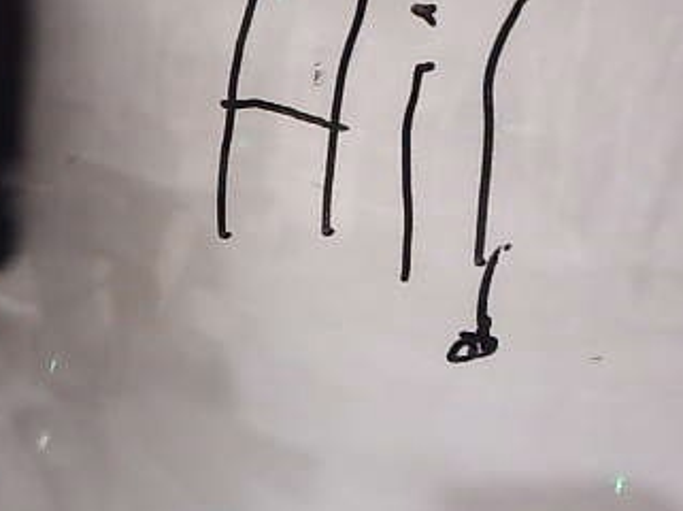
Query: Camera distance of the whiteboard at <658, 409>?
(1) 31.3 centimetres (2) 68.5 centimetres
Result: 1
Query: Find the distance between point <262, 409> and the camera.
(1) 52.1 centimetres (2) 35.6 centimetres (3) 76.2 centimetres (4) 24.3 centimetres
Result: 2
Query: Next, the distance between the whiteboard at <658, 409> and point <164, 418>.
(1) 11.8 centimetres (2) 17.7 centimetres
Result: 2
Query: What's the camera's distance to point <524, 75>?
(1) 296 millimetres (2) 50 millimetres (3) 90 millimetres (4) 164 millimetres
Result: 1
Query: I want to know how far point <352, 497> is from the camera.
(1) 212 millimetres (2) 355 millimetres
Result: 2
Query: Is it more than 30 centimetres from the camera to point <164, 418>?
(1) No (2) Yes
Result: 2
